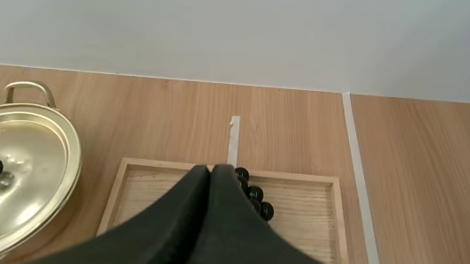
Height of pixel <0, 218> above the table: 74 millimeters
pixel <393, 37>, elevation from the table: 115 millimeters
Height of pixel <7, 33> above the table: 68 millimeters
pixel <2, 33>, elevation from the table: 67 millimeters
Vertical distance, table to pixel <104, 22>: 102 millimeters
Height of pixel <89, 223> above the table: 0 millimeters
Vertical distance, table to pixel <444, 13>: 159 millimeters
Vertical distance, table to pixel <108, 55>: 39 millimeters
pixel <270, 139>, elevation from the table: 0 millimeters
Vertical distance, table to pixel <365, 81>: 27 millimeters
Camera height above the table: 401 millimeters
